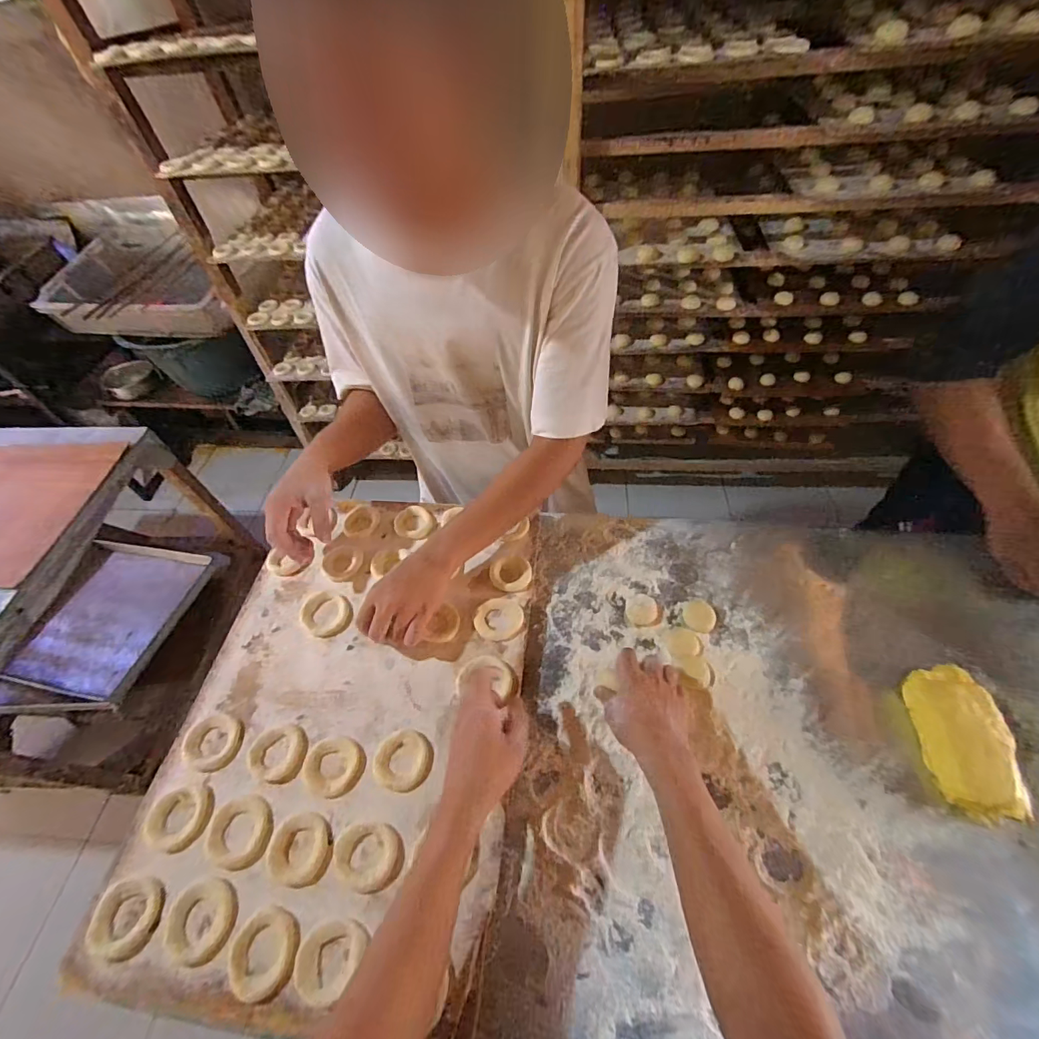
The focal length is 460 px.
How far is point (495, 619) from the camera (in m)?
0.64
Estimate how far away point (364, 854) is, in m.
0.49
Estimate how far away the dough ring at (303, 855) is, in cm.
50.0
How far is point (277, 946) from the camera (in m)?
0.44
